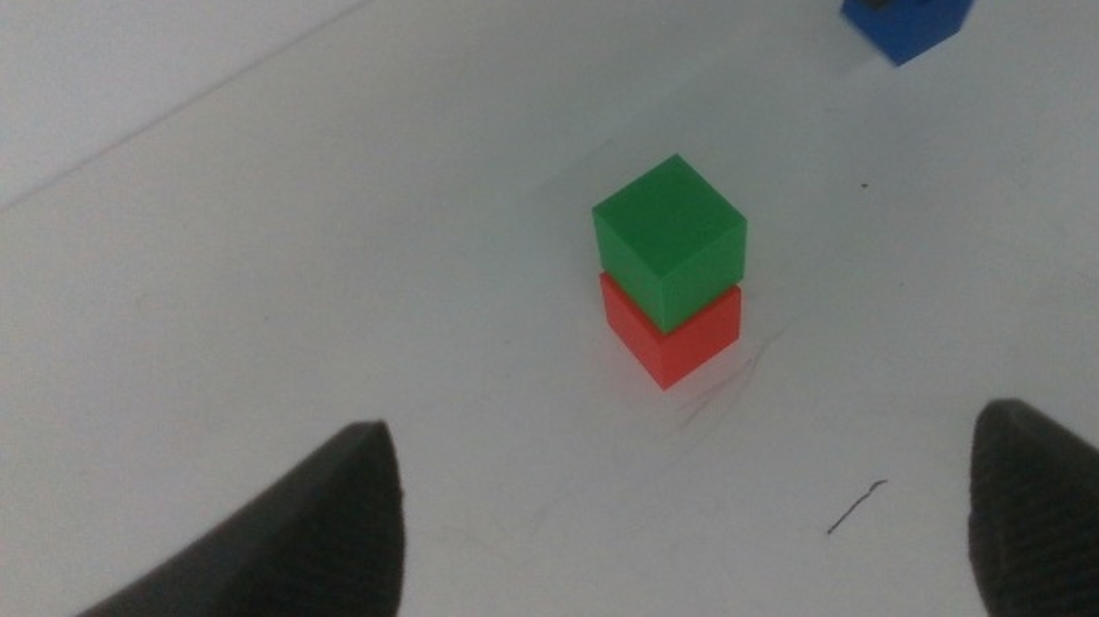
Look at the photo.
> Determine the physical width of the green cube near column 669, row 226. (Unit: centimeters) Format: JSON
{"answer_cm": 6.3}
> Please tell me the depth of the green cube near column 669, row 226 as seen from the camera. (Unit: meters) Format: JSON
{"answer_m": 0.404}
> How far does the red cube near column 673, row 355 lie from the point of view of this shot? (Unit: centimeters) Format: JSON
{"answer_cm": 45.7}
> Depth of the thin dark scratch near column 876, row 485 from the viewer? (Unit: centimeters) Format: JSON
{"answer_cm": 45.0}
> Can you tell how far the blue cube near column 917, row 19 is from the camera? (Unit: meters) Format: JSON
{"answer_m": 0.478}
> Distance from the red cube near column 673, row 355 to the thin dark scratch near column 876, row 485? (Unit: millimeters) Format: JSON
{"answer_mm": 115}
